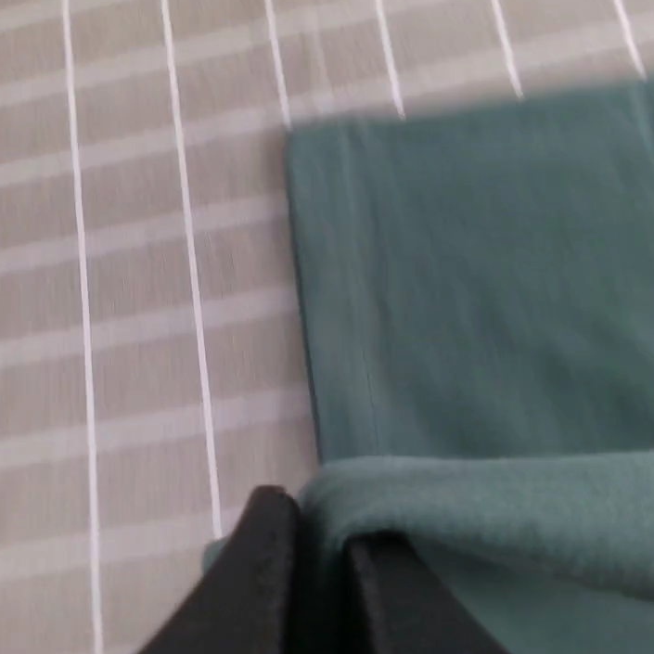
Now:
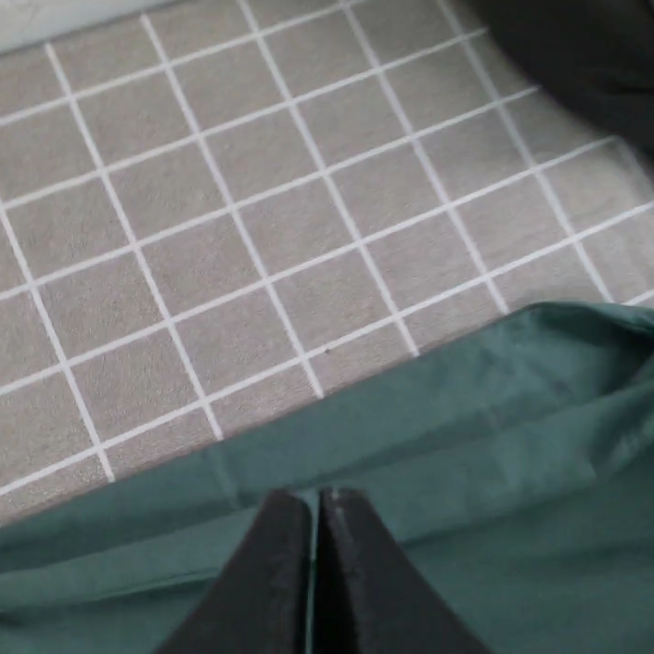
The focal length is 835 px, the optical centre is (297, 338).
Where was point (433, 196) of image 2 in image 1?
out of view
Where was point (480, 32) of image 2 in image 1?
out of view
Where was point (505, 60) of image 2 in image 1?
out of view
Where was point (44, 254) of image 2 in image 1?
out of view
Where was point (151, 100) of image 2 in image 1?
out of view
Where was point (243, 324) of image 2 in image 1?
out of view
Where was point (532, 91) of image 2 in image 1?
out of view
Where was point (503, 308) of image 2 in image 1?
out of view
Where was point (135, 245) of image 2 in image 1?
out of view
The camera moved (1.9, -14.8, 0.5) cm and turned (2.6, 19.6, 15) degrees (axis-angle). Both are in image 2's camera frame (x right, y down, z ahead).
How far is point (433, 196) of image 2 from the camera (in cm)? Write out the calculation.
In image 1: out of view, so can't triangulate
Depth by eye ≈ 39.0 cm
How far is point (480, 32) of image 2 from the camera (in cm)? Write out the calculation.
In image 1: out of view, so can't triangulate
Depth by eye ≈ 41.1 cm
